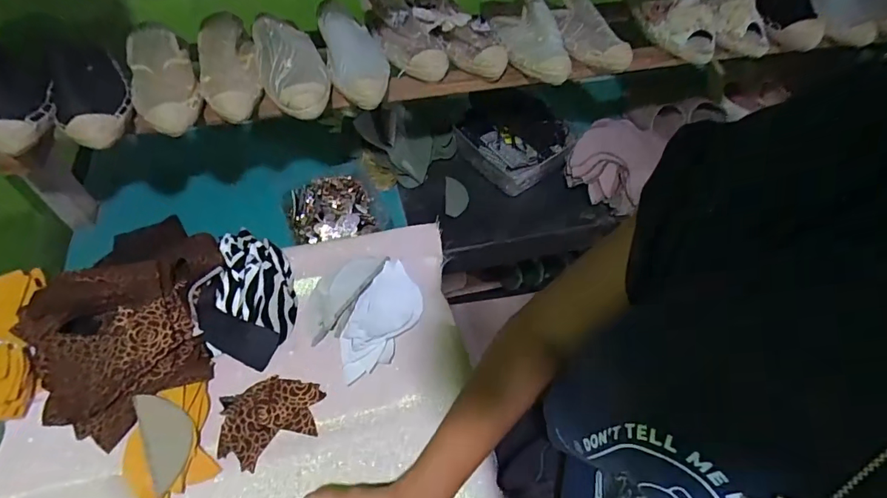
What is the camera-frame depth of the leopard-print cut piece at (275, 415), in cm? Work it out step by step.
Opposite edges: (218, 439), (326, 395)
Physical size across the line of sight ≈ 12.7 cm
Apparent size = √((326 - 218)² + (439 - 395)²) = 117 px
Focal length ≈ 470 px
Depth = focal length · physical size / apparent size = 470 · 12.7 / 117 = 51.0 cm
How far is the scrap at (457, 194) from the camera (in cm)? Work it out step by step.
Opposite edges: (456, 179), (455, 218)
Physical size across the line of sight ≈ 7.1 cm
Apparent size = √((456 - 455)² + (218 - 179)²) = 39 px
Depth = focal length · physical size / apparent size = 470 · 7.1 / 39 = 85.6 cm
